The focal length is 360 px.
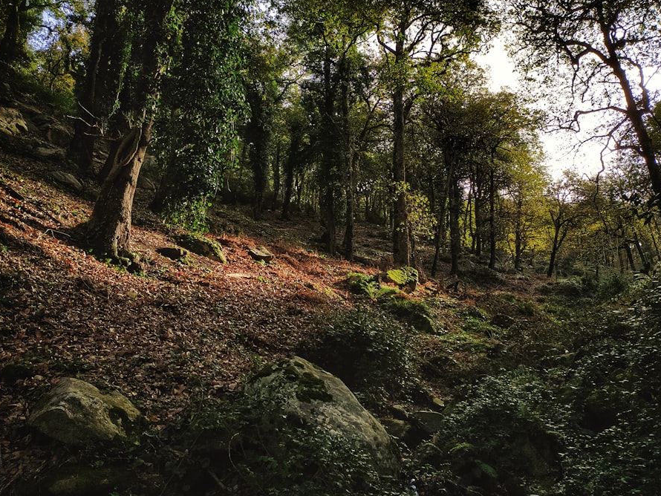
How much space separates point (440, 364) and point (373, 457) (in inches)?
194

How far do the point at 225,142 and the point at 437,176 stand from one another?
895 inches

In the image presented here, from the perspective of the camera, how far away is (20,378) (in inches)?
192

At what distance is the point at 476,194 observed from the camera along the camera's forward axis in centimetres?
3295

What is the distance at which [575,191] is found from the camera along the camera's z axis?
3333 cm

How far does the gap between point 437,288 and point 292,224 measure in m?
16.2

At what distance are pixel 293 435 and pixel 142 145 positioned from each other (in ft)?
28.1

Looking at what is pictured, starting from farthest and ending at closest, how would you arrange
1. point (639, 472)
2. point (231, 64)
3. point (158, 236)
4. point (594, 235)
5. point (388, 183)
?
point (594, 235) → point (388, 183) → point (158, 236) → point (231, 64) → point (639, 472)

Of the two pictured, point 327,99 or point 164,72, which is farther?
point 327,99

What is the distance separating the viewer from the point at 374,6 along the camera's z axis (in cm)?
1406

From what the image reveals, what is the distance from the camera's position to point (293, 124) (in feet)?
92.3

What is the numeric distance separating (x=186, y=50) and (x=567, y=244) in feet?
156

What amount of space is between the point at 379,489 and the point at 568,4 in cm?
1522

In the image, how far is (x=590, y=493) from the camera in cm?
414

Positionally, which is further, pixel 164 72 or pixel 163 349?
pixel 164 72

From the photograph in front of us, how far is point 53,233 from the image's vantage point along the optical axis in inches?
363

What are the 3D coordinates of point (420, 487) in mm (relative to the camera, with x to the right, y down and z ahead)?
(1233, 3263, 4883)

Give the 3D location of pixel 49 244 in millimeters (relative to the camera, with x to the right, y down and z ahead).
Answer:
(-6486, -74, 8489)

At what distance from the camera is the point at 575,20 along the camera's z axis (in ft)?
41.2

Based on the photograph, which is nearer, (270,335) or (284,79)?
(270,335)

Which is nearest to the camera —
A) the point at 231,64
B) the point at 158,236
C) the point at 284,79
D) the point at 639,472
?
the point at 639,472

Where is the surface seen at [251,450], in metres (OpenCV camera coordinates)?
(-0.95, 2.45, 4.37)

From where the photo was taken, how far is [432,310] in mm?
13513
